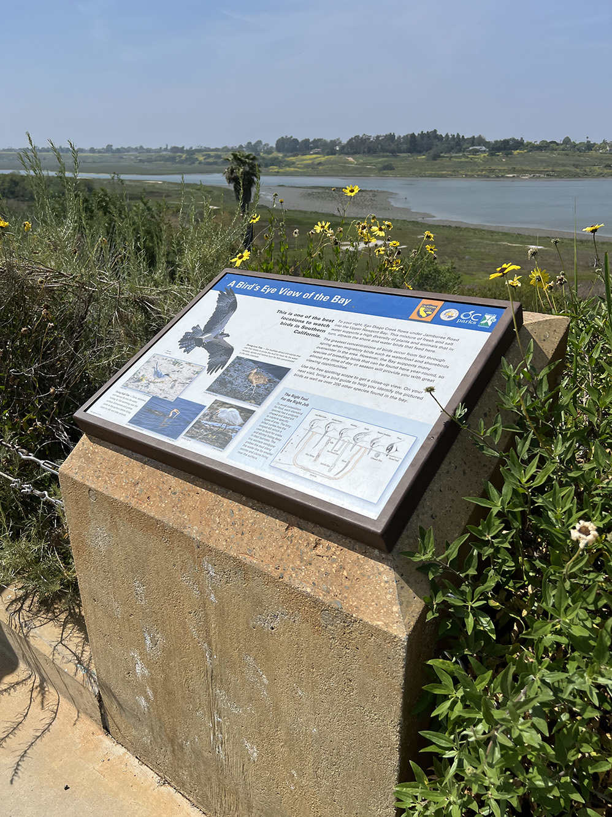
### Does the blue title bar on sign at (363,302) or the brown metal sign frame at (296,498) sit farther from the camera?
blue title bar on sign

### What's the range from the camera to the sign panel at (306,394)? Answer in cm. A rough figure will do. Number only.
192

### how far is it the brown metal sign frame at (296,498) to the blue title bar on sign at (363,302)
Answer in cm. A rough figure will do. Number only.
61

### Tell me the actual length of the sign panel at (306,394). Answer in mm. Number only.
994

